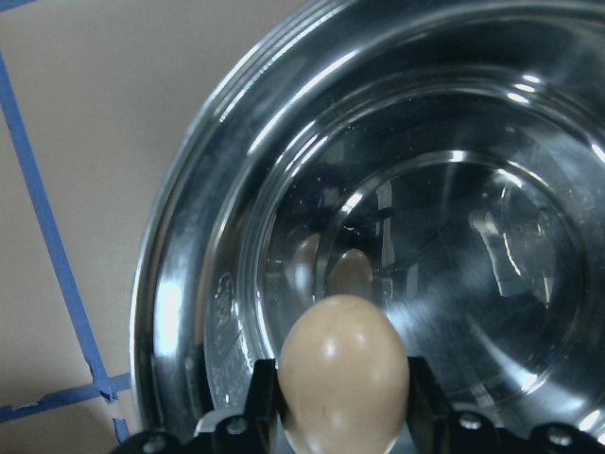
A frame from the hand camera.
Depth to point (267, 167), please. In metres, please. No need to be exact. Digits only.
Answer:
0.16
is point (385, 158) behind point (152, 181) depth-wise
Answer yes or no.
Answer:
no
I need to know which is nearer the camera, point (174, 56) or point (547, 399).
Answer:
point (547, 399)
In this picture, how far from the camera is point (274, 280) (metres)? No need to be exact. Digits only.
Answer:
0.19
